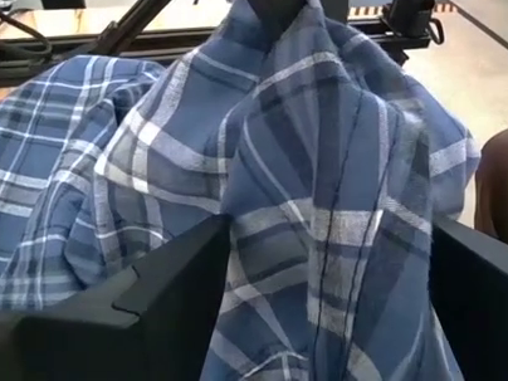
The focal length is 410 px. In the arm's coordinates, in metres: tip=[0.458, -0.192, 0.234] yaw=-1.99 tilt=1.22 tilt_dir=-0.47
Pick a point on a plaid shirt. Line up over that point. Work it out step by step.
Plaid shirt: pixel (313, 180)
Where the gripper would land: (328, 229)
Gap right in the picture ≈ -0.008 m
Gap up in the picture ≈ -0.005 m, after correcting for the viewing angle (in raw pixels, the point is above the landing spot)
Picture right, in the arm's axes = (cos(yaw), sin(yaw)) = (cos(-1.99), sin(-1.99)) = (-0.407, -0.913)
Picture up, in the arm's axes = (-sin(yaw), cos(yaw)) = (0.913, -0.407)
Move = gap right * picture right + gap up * picture up = -0.008 * (-0.407, -0.913) + (-0.005) * (0.913, -0.407) = (-0.001, 0.009) m
New position = tip + move = (0.458, -0.192) + (-0.001, 0.009) = (0.457, -0.183) m
Length of the move = sqrt((-0.001)^2 + 0.009^2) = 0.009 m
Lined up already (within 0.02 m)? 0.009 < 0.02, so yes
